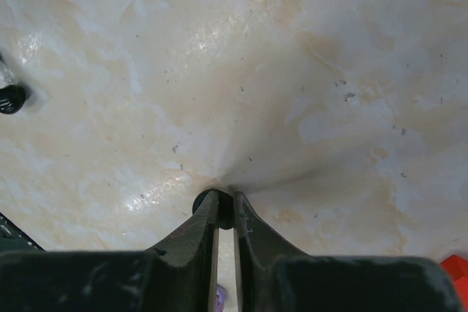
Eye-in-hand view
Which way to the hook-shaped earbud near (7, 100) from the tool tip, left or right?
left
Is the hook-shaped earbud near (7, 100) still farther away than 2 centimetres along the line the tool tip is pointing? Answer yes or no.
Yes
